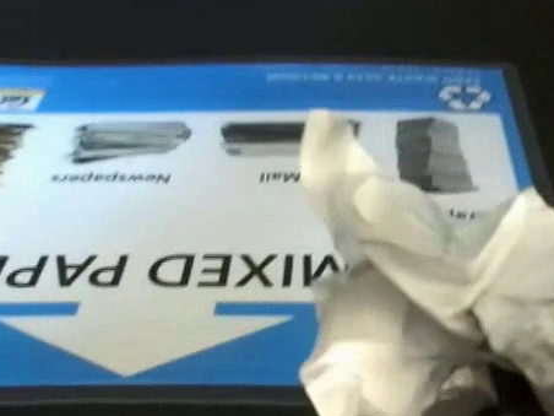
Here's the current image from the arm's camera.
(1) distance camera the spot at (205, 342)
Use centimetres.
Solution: The spot at (205, 342) sits about 28.6 centimetres away.
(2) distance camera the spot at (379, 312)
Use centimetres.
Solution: The spot at (379, 312) sits about 15.5 centimetres away.
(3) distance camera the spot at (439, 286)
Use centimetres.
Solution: The spot at (439, 286) sits about 14.6 centimetres away.
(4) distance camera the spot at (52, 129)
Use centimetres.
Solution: The spot at (52, 129) sits about 40.1 centimetres away.
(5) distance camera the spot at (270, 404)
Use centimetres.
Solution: The spot at (270, 404) sits about 26.4 centimetres away.
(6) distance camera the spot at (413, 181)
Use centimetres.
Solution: The spot at (413, 181) sits about 35.4 centimetres away.
